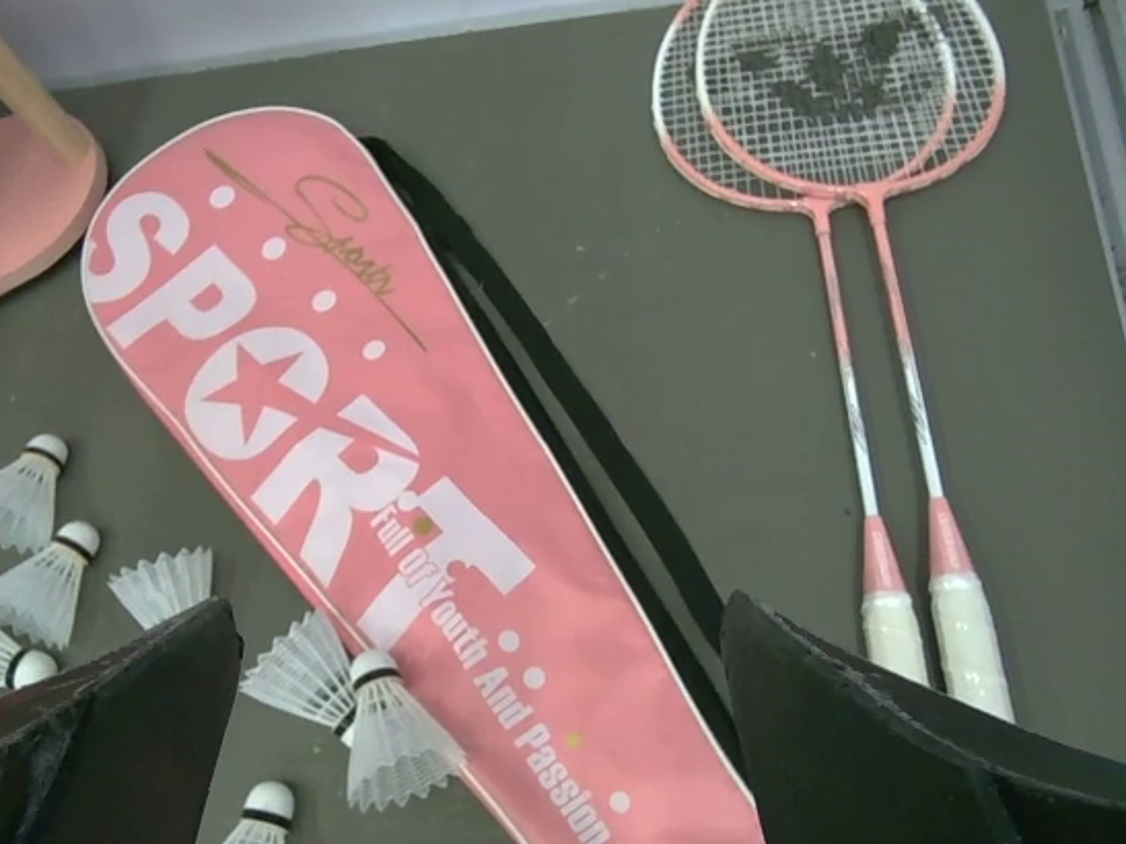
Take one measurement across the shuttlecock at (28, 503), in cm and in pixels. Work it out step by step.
True size ≈ 5.3 cm
Opposite edges: (2, 469), (51, 533)
Apparent size = sqrt((51 - 2)^2 + (533 - 469)^2) = 81 px
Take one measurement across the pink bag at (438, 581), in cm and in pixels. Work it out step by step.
True size ≈ 15.9 cm
Opposite edges: (354, 646), (568, 482)
Apparent size = sqrt((568 - 354)^2 + (646 - 482)^2) = 270 px
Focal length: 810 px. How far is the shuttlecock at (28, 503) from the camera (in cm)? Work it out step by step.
Depth = focal length * true size / apparent size = 810 * 5.3 / 81 = 53.0 cm
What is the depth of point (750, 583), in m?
0.451
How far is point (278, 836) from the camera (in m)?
0.436
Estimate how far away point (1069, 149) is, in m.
0.508
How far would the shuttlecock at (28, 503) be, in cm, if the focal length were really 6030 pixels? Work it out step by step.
Depth = focal length * true size / apparent size = 6030 * 5.3 / 81 = 394.6 cm
